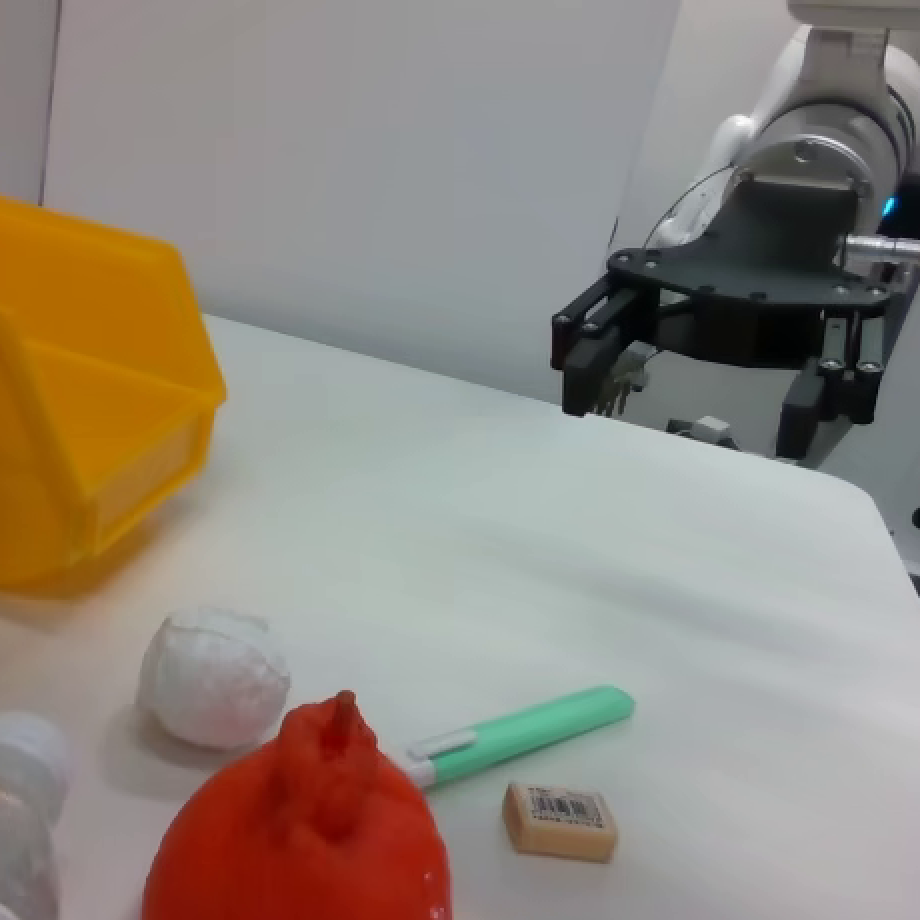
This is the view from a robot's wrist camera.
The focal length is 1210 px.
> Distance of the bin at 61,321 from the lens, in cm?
56.2 cm
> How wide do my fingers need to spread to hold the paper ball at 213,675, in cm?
4.8 cm
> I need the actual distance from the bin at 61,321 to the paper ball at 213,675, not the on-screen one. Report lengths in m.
0.232 m
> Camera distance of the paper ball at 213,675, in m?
0.395 m
